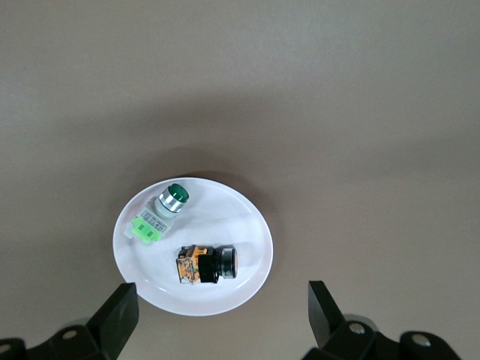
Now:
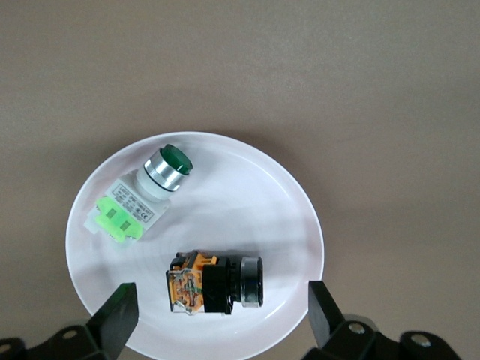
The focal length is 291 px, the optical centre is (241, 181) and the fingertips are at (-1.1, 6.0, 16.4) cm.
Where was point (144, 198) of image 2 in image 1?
[160, 217]
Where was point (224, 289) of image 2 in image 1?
[212, 269]
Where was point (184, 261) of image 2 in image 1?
[187, 252]
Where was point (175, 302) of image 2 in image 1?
[182, 277]
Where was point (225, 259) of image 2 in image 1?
[212, 250]
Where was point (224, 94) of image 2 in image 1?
[208, 150]
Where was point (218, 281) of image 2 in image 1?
[208, 264]
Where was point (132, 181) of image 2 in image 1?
[152, 208]
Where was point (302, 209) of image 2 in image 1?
[258, 219]
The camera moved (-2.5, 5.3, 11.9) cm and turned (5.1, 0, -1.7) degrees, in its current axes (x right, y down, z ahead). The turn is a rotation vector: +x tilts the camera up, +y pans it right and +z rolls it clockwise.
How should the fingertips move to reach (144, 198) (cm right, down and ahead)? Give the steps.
Same point in image 1: (160, 217)
Lens distortion: small
With the camera's turn undone = (160, 217) rotated by (-5.1, 0, 1.7) degrees = (157, 241)
Shift in y = 241 - 198 = 43 px
Pixels from centre = 241 - 181 = 60 px
Depth = (focal length * move down - pixels from centre * move ahead) / shift = (291 * 5.3 - 60 * 11.9) / 43 = (1542.3 - 714) / 43 = 828.3 / 43 = 19.3 cm
Right of the camera = (x - centre x) * depth / focal length = (144 - 241) * 19.3 / 291 = -6.4 cm
Down from the camera = (y - centre y) * depth / focal length = (198 - 181) * 19.3 / 291 = 1.1 cm
Offset = (right, down, depth) - fingertips = (-6.4, 1.1, 19.3) - (-1.1, 6.0, 16.4) = (-5.3, -4.9, 2.9) cm
Would closing now pinch that exact spot? no
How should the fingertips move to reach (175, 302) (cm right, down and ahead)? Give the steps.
Same point in image 1: (182, 277)
Lens distortion: small
With the camera's turn undone = (182, 277) rotated by (-5.1, 0, 1.7) degrees = (177, 305)
Shift in y = 305 - 302 = 3 px, too small to triangulate
Estimated depth ~ 20.4 cm
Right of the camera = (x - centre x) * depth / focal length = (175 - 241) * 20.4 / 291 = -4.6 cm
Down from the camera = (y - centre y) * depth / focal length = (302 - 181) * 20.4 / 291 = 8.5 cm
Offset = (right, down, depth) - fingertips = (-4.6, 8.5, 20.4) - (-1.1, 6.0, 16.4) = (-3.5, 2.5, 4.0) cm
Would closing now pinch that exact spot? no
